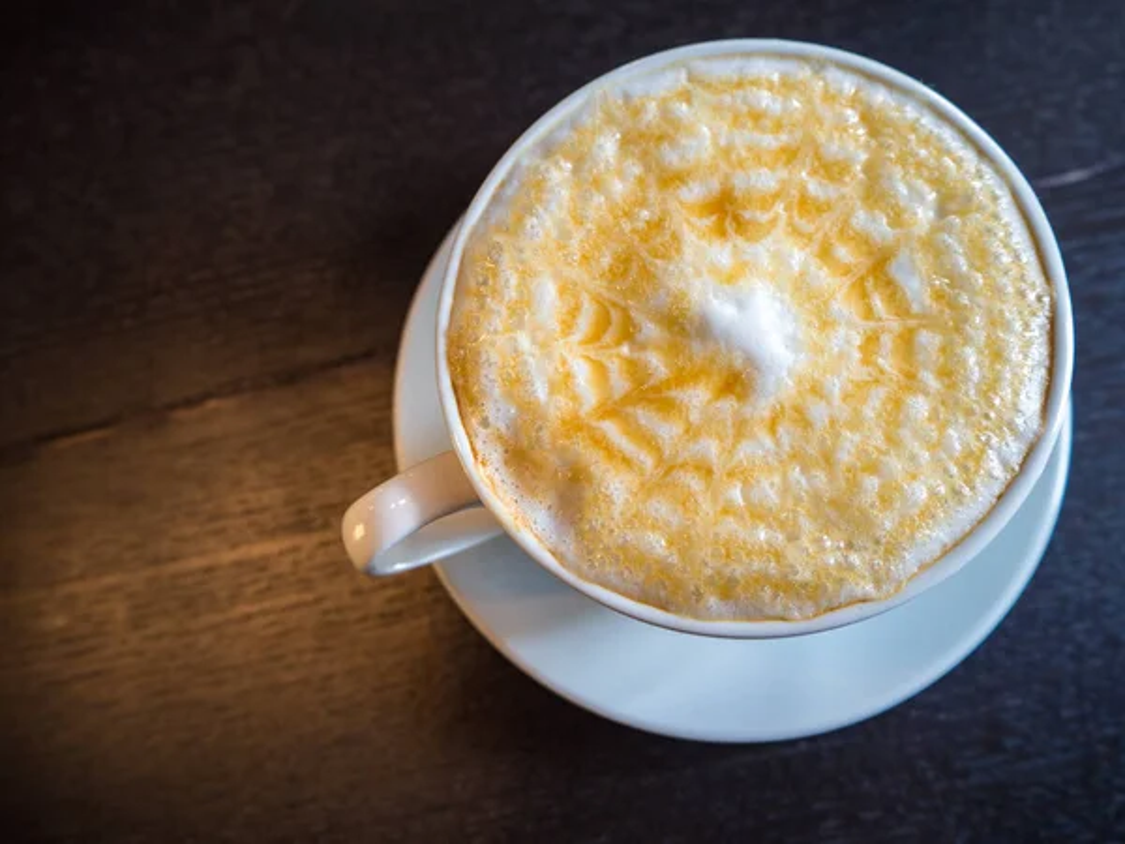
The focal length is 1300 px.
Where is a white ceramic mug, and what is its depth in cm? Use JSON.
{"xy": [467, 490], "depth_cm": 23.5}
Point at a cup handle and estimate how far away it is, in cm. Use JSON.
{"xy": [411, 512], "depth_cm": 23.4}
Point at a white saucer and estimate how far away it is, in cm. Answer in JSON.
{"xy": [709, 664], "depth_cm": 27.6}
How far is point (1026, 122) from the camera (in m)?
0.32
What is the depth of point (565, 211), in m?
0.24
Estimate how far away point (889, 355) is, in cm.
23.0
